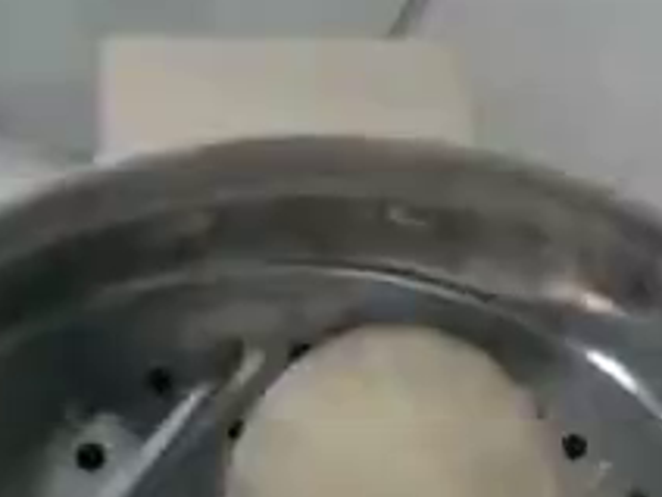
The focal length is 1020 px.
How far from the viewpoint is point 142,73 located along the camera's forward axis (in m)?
0.21

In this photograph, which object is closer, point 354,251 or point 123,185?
point 123,185

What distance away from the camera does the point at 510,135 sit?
0.45 metres

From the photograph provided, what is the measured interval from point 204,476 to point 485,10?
0.29 m

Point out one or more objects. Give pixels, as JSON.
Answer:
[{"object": "bun", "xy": [382, 495]}]

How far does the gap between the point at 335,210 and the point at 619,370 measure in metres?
0.08

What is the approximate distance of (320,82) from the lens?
0.710 ft

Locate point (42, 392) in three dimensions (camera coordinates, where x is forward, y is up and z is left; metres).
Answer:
(0.235, -0.033, 0.066)

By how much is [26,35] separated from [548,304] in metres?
0.28

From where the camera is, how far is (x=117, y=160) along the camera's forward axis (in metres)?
0.20

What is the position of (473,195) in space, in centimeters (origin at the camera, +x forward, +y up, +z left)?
(19.2, 1.0, -2.7)

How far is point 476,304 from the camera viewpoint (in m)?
0.22

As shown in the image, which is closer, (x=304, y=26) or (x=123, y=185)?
(x=123, y=185)

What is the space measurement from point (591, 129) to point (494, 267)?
0.859ft

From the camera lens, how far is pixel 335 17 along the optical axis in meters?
0.44

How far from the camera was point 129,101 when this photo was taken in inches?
8.10

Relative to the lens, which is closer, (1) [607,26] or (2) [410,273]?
(2) [410,273]

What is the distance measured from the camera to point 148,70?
0.685 ft
